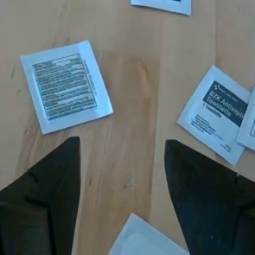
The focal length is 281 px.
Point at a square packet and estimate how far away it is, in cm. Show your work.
Location: (67, 86)
Edge pixels: (55, 48), (78, 124)
Size in pixels = sqrt((78 - 55)**2 + (124 - 48)**2) = 79 px
True size ~ 5.6 cm
Depth = focal length * true size / size in pixels = 281 * 5.6 / 79 = 19.9 cm
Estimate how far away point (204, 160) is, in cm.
8.5
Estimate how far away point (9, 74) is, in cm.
18.9
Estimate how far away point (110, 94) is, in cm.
19.5
